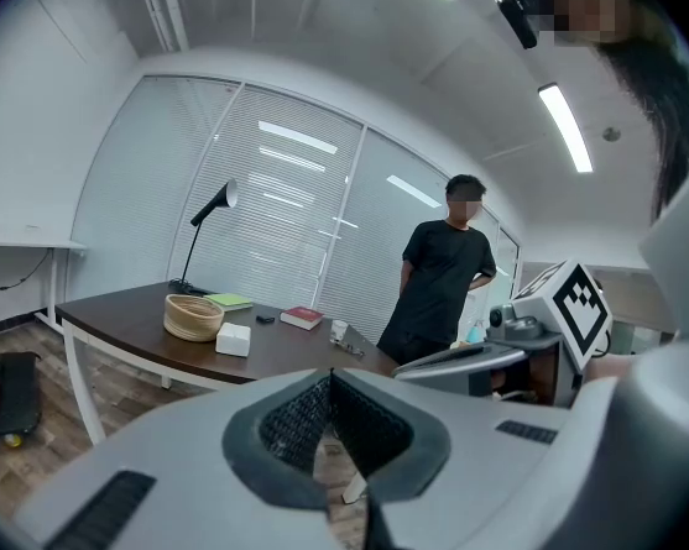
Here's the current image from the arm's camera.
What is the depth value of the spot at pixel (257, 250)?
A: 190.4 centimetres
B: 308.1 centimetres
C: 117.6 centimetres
C
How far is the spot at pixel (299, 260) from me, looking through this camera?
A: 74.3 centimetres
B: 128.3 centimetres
B
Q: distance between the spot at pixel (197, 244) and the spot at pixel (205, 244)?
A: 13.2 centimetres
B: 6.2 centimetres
B
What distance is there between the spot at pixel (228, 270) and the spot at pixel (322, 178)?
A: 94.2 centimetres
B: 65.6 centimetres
A
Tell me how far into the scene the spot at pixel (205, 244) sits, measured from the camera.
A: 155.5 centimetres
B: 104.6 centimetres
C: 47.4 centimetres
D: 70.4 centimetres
B
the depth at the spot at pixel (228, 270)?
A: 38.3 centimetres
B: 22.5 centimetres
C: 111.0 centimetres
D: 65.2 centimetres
C
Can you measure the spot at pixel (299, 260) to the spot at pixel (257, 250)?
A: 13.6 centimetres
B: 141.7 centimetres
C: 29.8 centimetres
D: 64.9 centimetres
C
